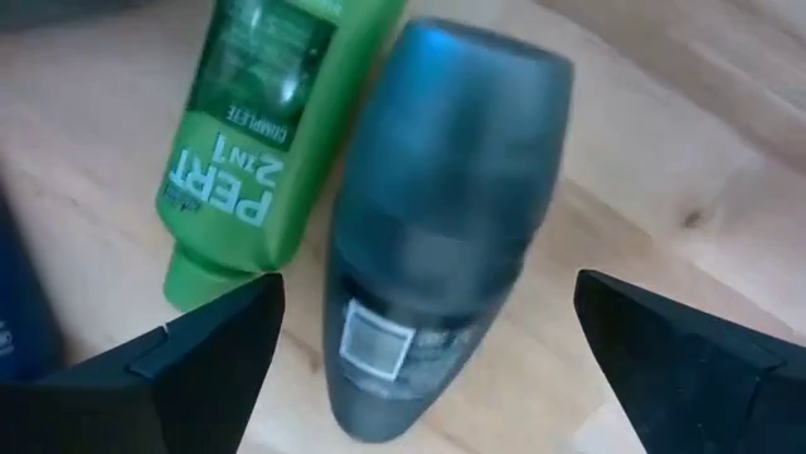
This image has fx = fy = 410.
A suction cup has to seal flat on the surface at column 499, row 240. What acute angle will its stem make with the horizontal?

63 deg

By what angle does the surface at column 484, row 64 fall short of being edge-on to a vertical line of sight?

78 deg

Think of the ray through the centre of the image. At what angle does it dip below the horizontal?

72 deg

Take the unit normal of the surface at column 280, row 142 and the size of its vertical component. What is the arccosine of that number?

11 deg

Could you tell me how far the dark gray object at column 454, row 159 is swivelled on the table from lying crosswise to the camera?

75 deg

